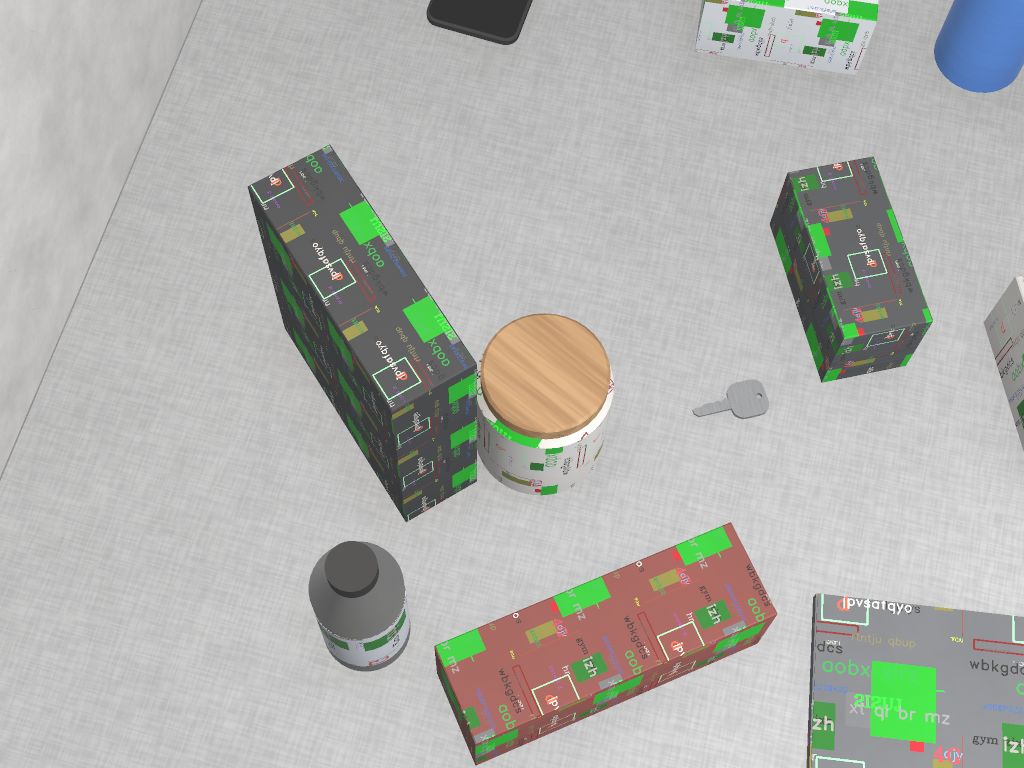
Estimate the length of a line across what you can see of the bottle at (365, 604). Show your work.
Physical size ≈ 5.3 cm
Edges: (317, 620), (405, 591)
Apparent size = √((405 - 317)² + (620 - 591)²) = 93 px
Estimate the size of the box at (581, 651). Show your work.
Physical size ≈ 20.2 cm
Edges: (451, 707), (757, 576)
Apparent size = √((757 - 451)² + (707 - 576)²) = 333 px
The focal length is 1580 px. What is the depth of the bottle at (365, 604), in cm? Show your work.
Distance from the camera = focal length · physical size / apparent size = 1580 · 5.3 / 93 = 90.0 cm
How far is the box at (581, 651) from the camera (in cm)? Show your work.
Distance from the camera = focal length · physical size / apparent size = 1580 · 20.2 / 333 = 95.8 cm
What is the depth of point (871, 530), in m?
1.06
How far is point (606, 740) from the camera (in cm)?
99.9
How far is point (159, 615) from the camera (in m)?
1.02
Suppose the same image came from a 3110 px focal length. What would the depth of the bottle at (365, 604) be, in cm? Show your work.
Distance from the camera = focal length · physical size / apparent size = 3110 · 5.3 / 93 = 177.2 cm
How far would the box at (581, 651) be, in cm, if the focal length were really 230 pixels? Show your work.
Distance from the camera = focal length · physical size / apparent size = 230 · 20.2 / 333 = 14.0 cm
